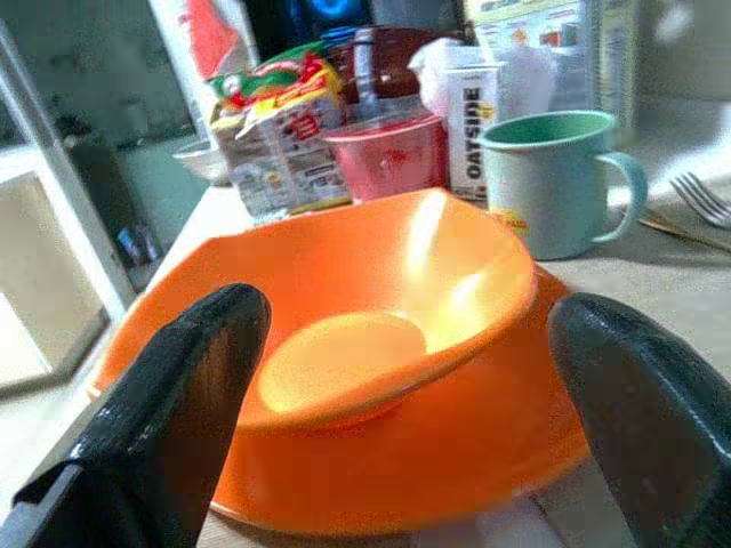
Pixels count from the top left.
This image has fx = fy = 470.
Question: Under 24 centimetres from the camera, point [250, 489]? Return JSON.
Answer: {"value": true}

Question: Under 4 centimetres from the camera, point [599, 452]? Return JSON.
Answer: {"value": false}

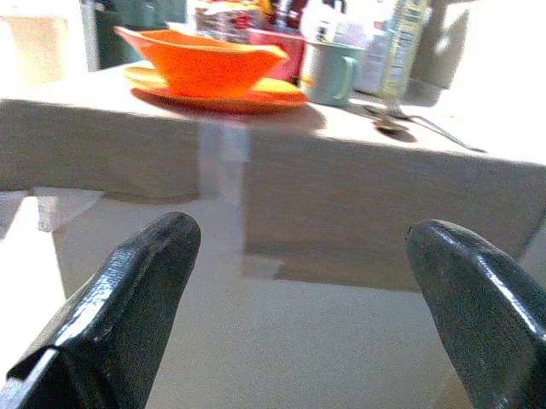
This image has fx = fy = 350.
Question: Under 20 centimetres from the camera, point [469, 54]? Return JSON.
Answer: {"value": false}

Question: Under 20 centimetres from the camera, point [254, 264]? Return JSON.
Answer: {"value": false}

